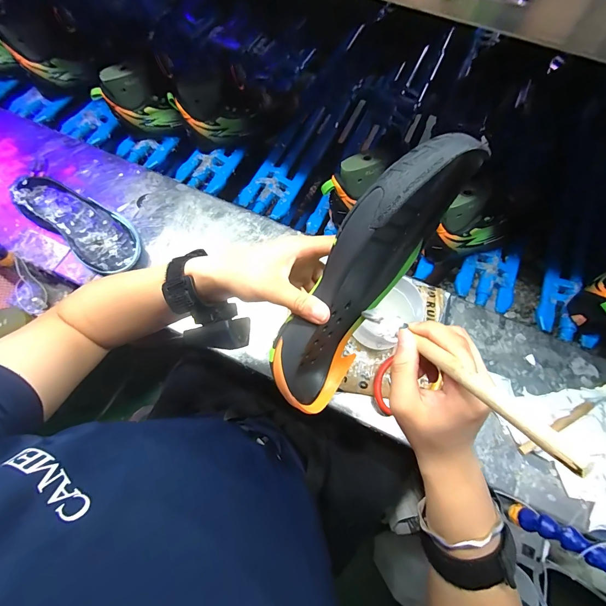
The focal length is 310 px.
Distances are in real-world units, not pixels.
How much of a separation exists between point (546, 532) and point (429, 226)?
0.376m

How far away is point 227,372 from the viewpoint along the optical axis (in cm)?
53.7

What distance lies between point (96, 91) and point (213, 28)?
44.1 centimetres

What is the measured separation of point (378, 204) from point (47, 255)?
56.9 centimetres

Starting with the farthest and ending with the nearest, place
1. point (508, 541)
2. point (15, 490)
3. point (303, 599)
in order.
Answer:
1. point (508, 541)
2. point (303, 599)
3. point (15, 490)

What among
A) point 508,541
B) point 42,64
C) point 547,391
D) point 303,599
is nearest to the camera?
point 303,599

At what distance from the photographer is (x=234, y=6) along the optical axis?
0.812m

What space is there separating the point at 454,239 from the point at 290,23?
74.1cm

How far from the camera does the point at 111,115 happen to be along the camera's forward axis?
687 mm

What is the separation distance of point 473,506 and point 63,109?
0.984 m

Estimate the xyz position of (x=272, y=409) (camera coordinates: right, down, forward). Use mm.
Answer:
(-51, 176, 517)

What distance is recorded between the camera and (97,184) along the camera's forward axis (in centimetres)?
57.7

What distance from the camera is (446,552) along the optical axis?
0.776ft

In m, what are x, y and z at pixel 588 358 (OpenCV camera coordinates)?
(0.428, 0.083, 0.472)

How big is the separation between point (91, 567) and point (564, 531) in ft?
1.481

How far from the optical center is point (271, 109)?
0.634 metres

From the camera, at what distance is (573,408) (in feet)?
1.406

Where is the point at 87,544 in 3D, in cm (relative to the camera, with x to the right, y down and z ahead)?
(-11.5, 12.9, 16.8)

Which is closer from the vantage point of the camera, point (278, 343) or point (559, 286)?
point (278, 343)

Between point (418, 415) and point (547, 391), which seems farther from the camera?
point (547, 391)

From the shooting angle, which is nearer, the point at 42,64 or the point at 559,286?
the point at 559,286

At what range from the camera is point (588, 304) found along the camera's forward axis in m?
0.488

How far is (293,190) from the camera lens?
62.5 cm
